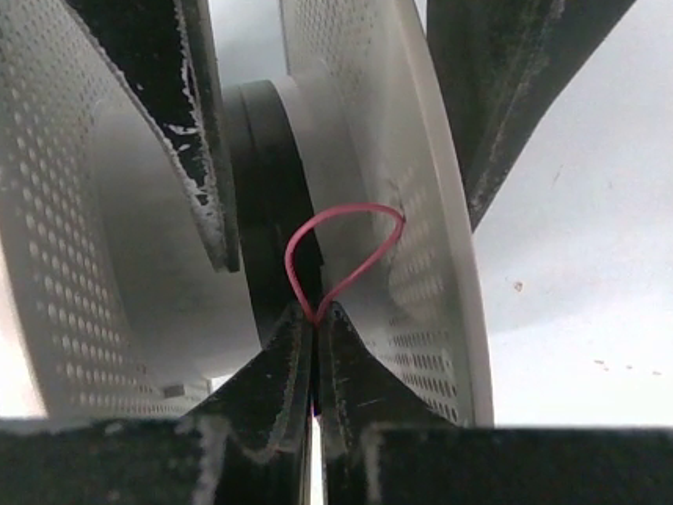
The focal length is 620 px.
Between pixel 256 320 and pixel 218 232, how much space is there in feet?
0.139

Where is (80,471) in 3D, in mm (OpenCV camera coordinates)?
(-14, 12, 32)

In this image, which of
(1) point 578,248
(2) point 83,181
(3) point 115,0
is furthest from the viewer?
(1) point 578,248

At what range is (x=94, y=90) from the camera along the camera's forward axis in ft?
0.456

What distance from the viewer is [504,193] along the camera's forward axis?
0.970 feet

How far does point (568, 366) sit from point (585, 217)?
74mm

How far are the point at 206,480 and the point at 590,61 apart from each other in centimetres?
31.2

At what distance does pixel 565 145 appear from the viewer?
0.298 m

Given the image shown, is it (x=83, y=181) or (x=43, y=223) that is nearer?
(x=43, y=223)

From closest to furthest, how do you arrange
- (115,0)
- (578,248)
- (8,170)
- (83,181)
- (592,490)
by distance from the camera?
(592,490), (115,0), (8,170), (83,181), (578,248)

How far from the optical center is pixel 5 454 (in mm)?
33

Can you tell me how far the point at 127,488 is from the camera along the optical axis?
3.2 centimetres

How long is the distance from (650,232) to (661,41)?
3.70 inches

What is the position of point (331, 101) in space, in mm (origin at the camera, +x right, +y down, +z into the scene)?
(-1, -36, 146)

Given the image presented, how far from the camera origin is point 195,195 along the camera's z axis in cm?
10.2

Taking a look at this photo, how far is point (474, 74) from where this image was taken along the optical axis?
3.86 inches

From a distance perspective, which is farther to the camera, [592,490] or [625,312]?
[625,312]

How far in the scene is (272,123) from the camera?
0.147 metres

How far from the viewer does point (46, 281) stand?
93 mm

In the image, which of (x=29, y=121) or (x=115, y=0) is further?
(x=29, y=121)

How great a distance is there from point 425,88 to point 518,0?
16 millimetres

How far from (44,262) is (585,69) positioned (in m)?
0.277

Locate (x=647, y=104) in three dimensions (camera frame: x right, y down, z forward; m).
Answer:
(0.152, -0.073, 0.302)
